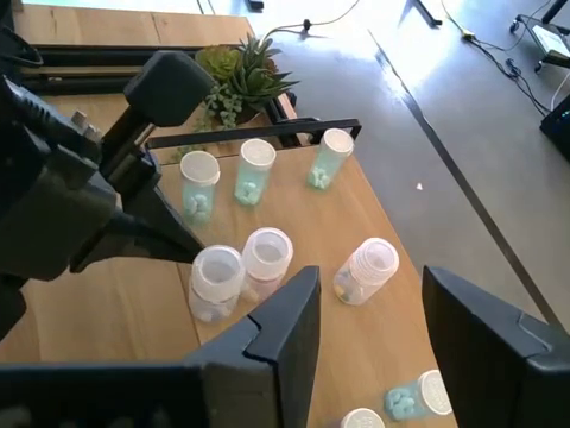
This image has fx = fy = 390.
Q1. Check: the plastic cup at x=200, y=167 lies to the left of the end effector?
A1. yes

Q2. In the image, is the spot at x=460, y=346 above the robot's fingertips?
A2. no

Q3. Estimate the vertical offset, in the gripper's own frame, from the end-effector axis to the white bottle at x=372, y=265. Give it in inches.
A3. down by 3.0 inches

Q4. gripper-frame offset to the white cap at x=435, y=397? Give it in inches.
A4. right by 1.9 inches, down by 5.2 inches, forward by 3.4 inches

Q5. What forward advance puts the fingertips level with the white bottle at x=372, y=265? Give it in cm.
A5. 15.1 centimetres

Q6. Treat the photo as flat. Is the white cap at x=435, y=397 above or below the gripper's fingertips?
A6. below

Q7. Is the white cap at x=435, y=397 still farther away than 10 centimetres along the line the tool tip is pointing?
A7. no

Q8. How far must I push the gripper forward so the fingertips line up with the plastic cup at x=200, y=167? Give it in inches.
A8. 6.5 inches

